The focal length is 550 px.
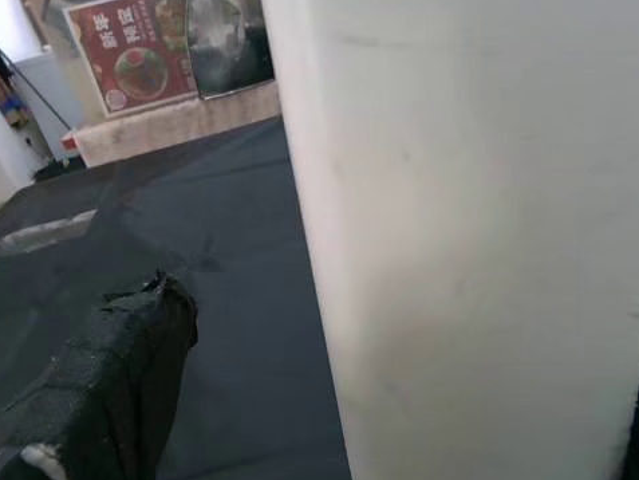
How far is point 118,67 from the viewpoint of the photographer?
37.88 inches

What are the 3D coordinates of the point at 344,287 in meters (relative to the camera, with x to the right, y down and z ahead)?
(0.003, 0.005, 0.063)

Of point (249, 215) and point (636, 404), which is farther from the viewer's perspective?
point (249, 215)

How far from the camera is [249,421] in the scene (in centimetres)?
24.1

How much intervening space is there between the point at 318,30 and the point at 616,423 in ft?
0.194

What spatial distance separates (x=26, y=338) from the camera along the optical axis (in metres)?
0.360

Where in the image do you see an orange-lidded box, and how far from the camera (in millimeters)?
[114, 23], 937 millimeters

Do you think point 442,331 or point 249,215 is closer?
point 442,331

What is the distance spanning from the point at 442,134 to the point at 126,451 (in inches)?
2.18

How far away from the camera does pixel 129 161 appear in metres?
0.705

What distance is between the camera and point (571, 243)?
5.7 cm

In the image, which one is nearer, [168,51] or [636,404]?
[636,404]

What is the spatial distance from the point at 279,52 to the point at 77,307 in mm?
368

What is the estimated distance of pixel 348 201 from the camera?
0.198 feet

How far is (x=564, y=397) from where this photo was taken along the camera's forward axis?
66 mm

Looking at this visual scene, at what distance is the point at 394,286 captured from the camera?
0.061 m

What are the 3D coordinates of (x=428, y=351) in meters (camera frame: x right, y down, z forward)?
(0.013, 0.013, 0.064)

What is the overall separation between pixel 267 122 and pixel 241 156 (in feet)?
0.378
